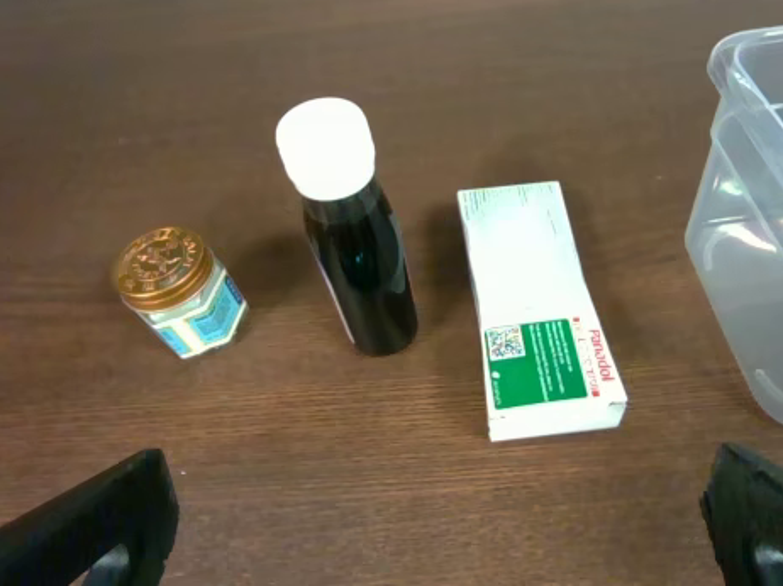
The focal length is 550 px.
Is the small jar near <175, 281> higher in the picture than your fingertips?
Yes

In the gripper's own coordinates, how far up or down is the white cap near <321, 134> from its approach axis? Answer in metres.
Up: 0.04 m

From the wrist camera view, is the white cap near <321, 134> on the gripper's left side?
Yes

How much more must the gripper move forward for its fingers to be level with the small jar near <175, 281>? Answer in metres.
Approx. 0.13 m

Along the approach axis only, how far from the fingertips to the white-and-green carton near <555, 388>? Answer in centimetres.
Approx. 9 cm

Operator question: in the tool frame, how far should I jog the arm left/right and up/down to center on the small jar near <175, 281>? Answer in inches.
Left: 4 in, down: 1 in

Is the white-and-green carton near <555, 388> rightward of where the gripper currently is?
Yes

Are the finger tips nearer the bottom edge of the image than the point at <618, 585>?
No

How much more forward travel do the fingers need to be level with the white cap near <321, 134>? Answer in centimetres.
Approx. 11 cm

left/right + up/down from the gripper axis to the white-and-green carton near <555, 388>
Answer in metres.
Right: 0.04 m, down: 0.05 m

